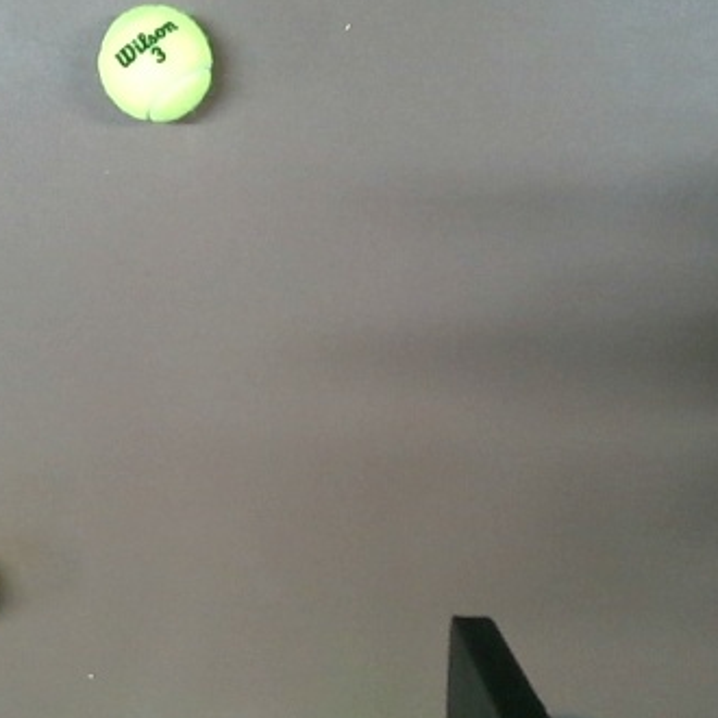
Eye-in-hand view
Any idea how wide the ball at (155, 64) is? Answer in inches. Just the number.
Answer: 2.8
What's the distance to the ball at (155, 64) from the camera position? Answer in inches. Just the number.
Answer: 19.3
